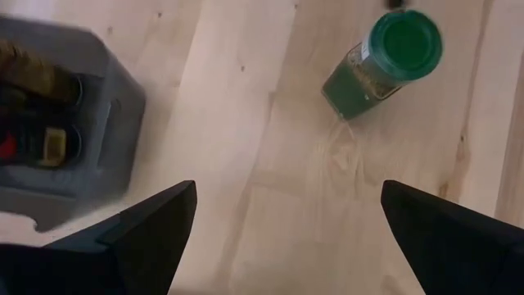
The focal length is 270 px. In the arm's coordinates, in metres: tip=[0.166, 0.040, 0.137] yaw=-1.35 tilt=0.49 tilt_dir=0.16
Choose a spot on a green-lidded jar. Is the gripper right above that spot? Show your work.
Green-lidded jar: pixel (397, 54)
Where the gripper would land: (270, 192)
Offset right in the picture ≈ 0.070 m
Offset up in the picture ≈ 0.082 m
Picture right, in the arm's axes = (cos(yaw), sin(yaw)) = (cos(-1.35), sin(-1.35)) = (0.219, -0.976)
Picture up, in the arm's axes = (-sin(yaw), cos(yaw)) = (0.976, 0.219)
Move = offset right × picture right + offset up × picture up = 0.070 × (0.219, -0.976) + 0.082 × (0.976, 0.219) = (0.095, -0.050) m
Target = tip + move = (0.166, 0.040) + (0.095, -0.050) = (0.261, -0.010) m
Distance to move = √(0.095² + (-0.050)²) = 0.107 m
Lined up (within 0.02 m)? 0.107 ≥ 0.02, so no
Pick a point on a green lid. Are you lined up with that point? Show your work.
Green lid: pixel (404, 39)
Where the gripper would land: (270, 192)
Offset right in the picture ≈ 0.075 m
Offset up in the picture ≈ 0.091 m
Picture right, in the arm's axes = (cos(yaw), sin(yaw)) = (cos(-1.35), sin(-1.35)) = (0.219, -0.976)
Picture up, in the arm's axes = (-sin(yaw), cos(yaw)) = (0.976, 0.219)
Move = offset right × picture right + offset up × picture up = 0.075 × (0.219, -0.976) + 0.091 × (0.976, 0.219) = (0.105, -0.053) m
Target = tip + move = (0.166, 0.040) + (0.105, -0.053) = (0.271, -0.013) m
Distance to move = √(0.105² + (-0.053)²) = 0.118 m
Lined up (within 0.02 m)? 0.118 ≥ 0.02, so no
